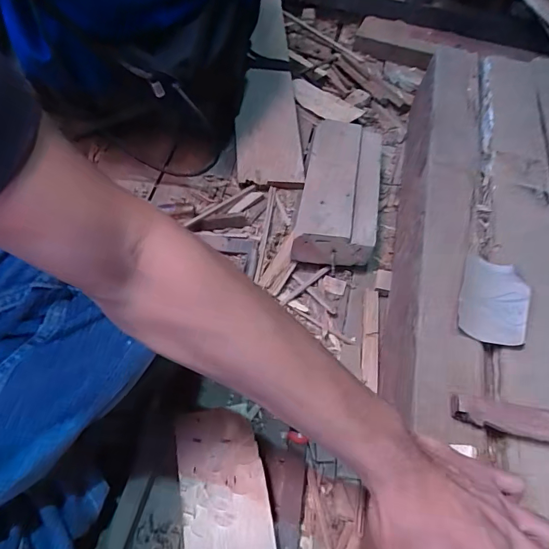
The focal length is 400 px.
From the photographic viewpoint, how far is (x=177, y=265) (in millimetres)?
224

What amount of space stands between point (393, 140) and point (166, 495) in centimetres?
61.2

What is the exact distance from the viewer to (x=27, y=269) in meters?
0.276

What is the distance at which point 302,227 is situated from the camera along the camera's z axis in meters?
0.504

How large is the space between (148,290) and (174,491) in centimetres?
29.1

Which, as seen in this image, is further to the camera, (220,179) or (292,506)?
(220,179)

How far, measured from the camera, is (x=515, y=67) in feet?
2.027

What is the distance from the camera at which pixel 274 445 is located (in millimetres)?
440

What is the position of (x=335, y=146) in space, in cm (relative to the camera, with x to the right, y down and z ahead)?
(8.8, -18.6, 57.5)

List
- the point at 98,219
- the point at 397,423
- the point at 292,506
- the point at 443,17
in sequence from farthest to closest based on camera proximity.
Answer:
1. the point at 443,17
2. the point at 292,506
3. the point at 397,423
4. the point at 98,219

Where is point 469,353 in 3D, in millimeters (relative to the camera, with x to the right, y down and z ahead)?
(183, 74, 370)

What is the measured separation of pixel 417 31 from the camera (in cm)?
77.1

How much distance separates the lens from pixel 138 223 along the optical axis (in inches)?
8.42

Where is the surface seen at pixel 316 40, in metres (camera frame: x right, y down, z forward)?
(0.087, -0.482, 0.813)

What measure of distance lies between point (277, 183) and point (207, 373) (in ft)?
1.398

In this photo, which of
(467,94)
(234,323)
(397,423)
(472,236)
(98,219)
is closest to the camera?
(98,219)

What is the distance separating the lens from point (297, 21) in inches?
32.23

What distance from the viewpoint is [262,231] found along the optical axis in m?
0.583

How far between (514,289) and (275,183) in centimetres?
36.3

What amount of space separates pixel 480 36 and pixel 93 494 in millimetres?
988

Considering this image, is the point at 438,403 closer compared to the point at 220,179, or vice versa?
the point at 438,403

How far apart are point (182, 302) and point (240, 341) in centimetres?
4.1

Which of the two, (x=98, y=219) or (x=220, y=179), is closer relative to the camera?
(x=98, y=219)
